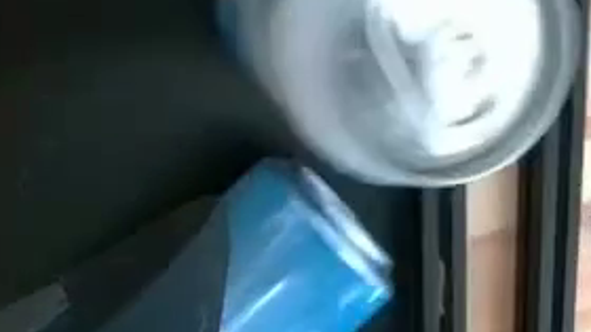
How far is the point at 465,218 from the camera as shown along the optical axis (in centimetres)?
27.8

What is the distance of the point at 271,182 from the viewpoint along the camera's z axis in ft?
0.749

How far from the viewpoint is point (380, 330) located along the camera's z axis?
11.99 inches

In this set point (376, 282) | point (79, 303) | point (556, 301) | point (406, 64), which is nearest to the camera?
point (79, 303)

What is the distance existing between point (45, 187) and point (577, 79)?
0.679 feet

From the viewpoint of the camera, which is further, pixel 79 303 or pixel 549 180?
pixel 549 180

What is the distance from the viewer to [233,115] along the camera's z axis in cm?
25.4

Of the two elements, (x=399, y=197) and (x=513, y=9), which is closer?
(x=513, y=9)

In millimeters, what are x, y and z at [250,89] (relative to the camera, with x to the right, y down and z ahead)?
(-16, -28, 253)

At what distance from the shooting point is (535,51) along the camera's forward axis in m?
0.145

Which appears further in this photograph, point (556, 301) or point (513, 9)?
point (556, 301)

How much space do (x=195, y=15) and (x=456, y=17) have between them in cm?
12.5

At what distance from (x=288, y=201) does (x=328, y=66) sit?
83 millimetres

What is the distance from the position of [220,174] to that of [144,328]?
0.183 meters

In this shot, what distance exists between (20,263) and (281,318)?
0.102 m

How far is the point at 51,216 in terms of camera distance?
0.252 metres

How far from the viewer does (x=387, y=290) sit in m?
0.232

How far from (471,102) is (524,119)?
1.4cm

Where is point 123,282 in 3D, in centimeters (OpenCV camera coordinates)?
(-1.8, 1.2, 7.7)

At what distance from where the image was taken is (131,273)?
0.079 meters

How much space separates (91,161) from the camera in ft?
0.814

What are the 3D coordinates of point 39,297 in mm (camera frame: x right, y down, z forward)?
(-27, 14, 74)

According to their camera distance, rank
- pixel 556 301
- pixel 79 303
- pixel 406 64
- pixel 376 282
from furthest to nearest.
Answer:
pixel 556 301, pixel 376 282, pixel 406 64, pixel 79 303
